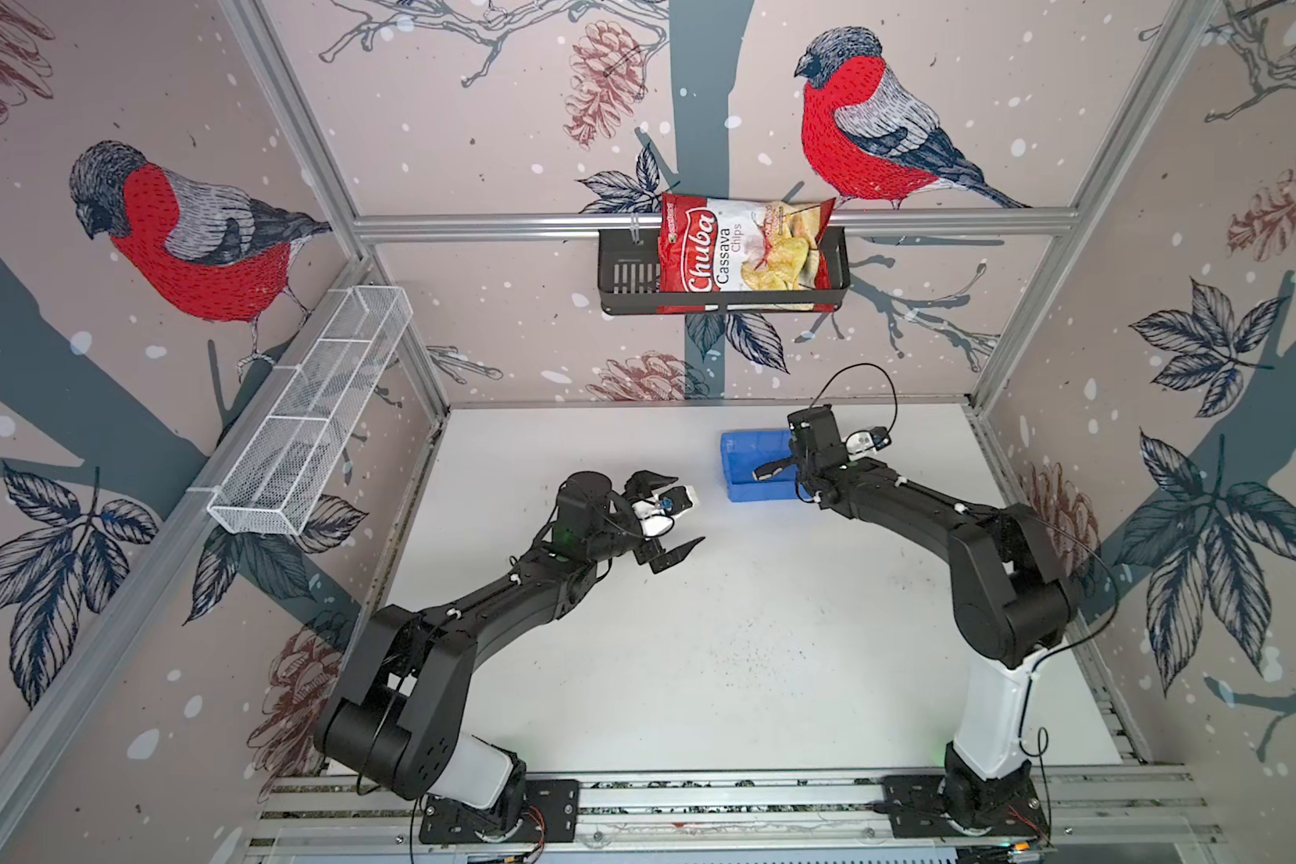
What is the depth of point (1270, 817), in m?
0.68
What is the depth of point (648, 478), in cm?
80.4
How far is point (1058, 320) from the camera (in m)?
1.02
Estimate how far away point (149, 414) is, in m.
0.61
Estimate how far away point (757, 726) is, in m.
0.83
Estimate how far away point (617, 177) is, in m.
0.92
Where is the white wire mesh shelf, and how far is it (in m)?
(285, 469), 0.726 m
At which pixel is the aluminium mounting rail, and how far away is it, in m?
(621, 812), 0.758 m
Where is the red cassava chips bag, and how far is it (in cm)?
(709, 244), 89.1 cm
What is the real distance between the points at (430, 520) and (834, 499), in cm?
75.5
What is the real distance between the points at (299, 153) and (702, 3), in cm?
61.6
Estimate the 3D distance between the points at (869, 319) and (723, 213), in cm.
41.7
